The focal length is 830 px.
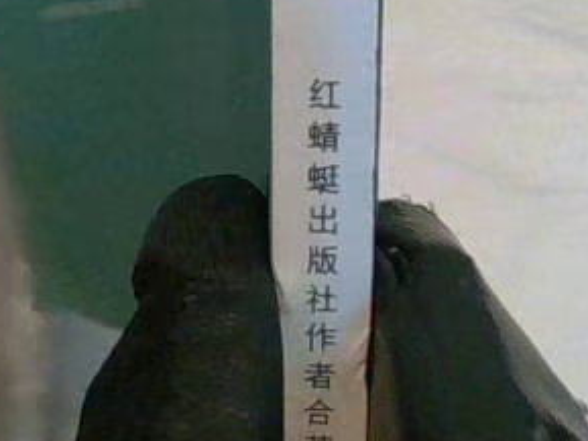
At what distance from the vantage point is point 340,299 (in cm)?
7.4

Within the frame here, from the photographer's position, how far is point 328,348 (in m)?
0.075

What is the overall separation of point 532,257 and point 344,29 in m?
0.286

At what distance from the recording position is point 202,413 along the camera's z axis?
0.061 meters

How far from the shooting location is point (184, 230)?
79 mm

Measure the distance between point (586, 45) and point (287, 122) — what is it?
0.392 metres

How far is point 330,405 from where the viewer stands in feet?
0.252

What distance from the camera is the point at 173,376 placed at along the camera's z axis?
63 millimetres

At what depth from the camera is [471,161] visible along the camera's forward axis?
374 mm

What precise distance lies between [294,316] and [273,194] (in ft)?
0.037

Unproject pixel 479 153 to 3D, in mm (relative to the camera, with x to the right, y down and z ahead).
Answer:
(82, -30, 377)

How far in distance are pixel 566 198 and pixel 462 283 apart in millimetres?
303

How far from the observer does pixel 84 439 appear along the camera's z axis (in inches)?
2.49

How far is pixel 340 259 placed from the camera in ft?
0.241

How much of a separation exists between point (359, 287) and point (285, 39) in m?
0.022

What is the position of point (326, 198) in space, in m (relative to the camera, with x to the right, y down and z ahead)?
(0.003, -0.002, 0.072)

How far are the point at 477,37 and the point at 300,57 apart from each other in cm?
38.2

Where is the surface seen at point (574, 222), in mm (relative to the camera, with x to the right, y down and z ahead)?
(114, 1, 349)
